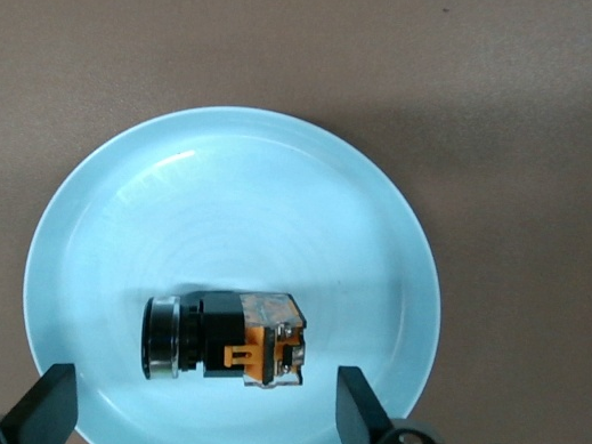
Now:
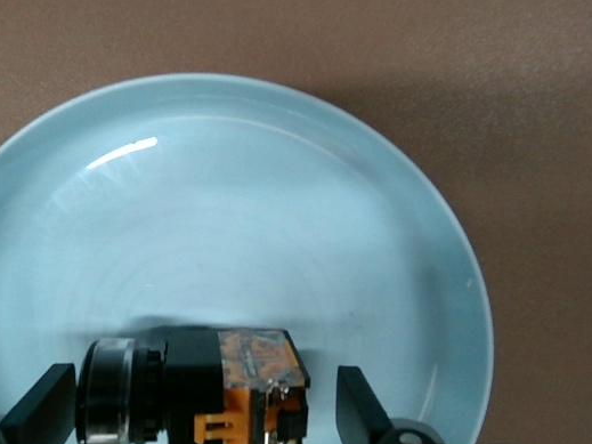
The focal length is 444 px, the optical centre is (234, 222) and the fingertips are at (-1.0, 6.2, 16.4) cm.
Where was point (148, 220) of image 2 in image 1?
[188, 211]
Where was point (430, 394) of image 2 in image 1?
[397, 344]
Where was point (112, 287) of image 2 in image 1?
[160, 261]
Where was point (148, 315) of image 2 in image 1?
[187, 282]
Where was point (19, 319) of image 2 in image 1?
[90, 285]
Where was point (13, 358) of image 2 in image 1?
[83, 315]
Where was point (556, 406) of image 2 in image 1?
[494, 354]
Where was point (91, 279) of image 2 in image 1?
[144, 255]
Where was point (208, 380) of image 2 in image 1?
[234, 322]
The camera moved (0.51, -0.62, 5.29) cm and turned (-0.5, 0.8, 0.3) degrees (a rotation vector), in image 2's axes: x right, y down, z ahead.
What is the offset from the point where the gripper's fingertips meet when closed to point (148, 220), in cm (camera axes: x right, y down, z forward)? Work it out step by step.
Match in image 1: (188, 211)
Lens distortion: small
Without the rotation = (188, 211) rotated by (0.5, -0.8, -0.3) degrees = (182, 207)
Disparity in x = 182 - 148 = 34 px
Pixels from centre = 182 - 234 = -52 px
Depth = (focal length · move right - pixels from centre · move ahead) / disparity = (444 · 0.51 - (-52) · 5.29) / 34 = (226.44 - (-275.08)) / 34 = 501.52 / 34 = 14.8 cm
Right of the camera = (x - centre x) · depth / focal length = (148 - 234) · 14.8 / 444 = -2.9 cm
Down from the camera = (y - centre y) · depth / focal length = (220 - 222) · 14.8 / 444 = -0.1 cm
From the fingertips = (right, down, depth) - fingertips = (-2.9, -0.1, 14.8) - (-1.0, 6.2, 16.4) = (-1.9, -6.3, -1.6) cm
Is that point where the fingertips would close? no
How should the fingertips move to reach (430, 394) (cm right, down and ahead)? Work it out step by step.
Match in image 1: (397, 344)
Lens distortion: small
Without the rotation = (397, 344) rotated by (0.5, -0.8, -0.3) degrees = (390, 338)
Disparity in y = 338 - 394 = -56 px
Pixels from centre = 338 - 222 = 116 px
Depth = (focal length · move down - pixels from centre · move ahead) / disparity = (444 · (-0.62) - 116 · 5.29) / (-56) = (-275.28 - 613.64) / (-56) = -888.92 / (-56) = 15.9 cm
Right of the camera = (x - centre x) · depth / focal length = (430 - 234) · 15.9 / 444 = 7.0 cm
Down from the camera = (y - centre y) · depth / focal length = (394 - 222) · 15.9 / 444 = 6.2 cm
From the fingertips = (right, down, depth) - fingertips = (7.0, 6.2, 15.9) - (-1.0, 6.2, 16.4) = (8.0, 0.0, -0.5) cm
Is that point where the fingertips would close? no
